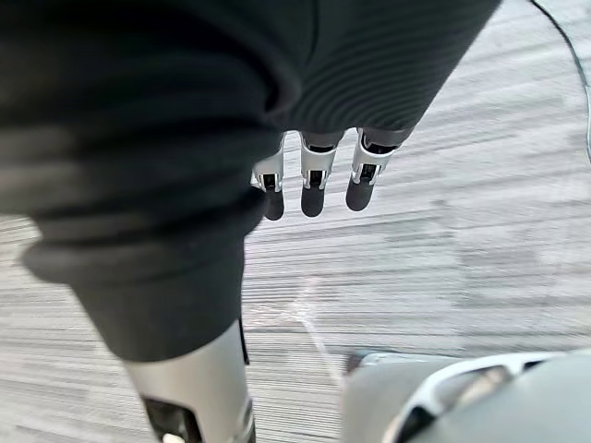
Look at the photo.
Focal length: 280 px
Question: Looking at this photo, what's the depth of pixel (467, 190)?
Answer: I'd estimate 51.5 centimetres.

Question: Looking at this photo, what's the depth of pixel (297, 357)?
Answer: I'd estimate 53.9 centimetres.

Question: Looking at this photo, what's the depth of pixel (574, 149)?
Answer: I'd estimate 47.6 centimetres.

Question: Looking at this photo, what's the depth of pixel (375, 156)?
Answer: I'd estimate 14.9 centimetres.

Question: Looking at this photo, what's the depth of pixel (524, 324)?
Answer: I'd estimate 43.8 centimetres.

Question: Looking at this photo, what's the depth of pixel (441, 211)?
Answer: I'd estimate 51.9 centimetres.

